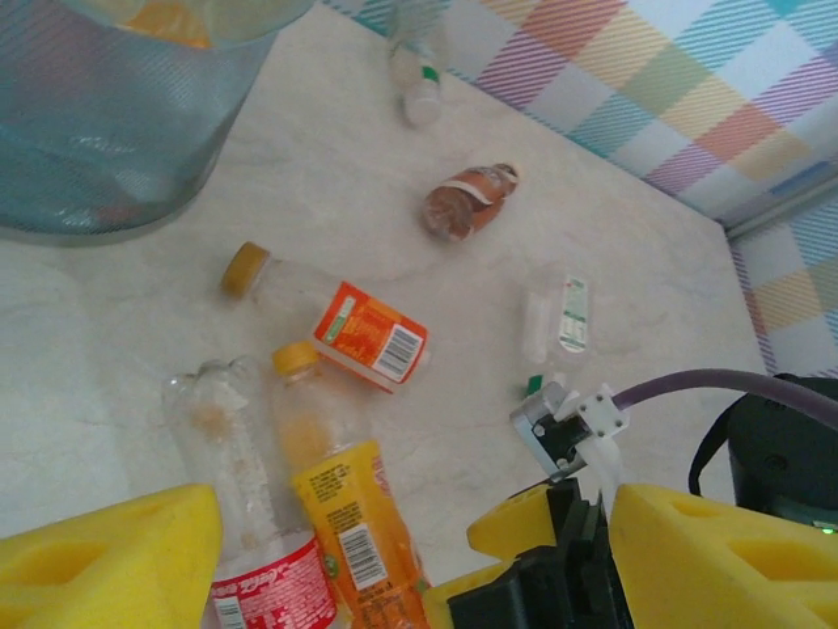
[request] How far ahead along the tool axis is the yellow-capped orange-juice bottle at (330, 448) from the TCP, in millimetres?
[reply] 189 mm.
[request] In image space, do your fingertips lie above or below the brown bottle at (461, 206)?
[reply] The fingertips appear below the brown bottle at (461, 206) in the camera image.
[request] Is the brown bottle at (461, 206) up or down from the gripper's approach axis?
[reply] Move the gripper down.
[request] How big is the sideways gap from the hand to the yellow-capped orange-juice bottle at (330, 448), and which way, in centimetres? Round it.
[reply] My estimate is 5 cm to the left.
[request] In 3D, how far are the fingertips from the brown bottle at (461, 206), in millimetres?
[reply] roughly 410 mm
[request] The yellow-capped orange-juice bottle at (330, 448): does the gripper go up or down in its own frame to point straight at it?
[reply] Move the gripper down.
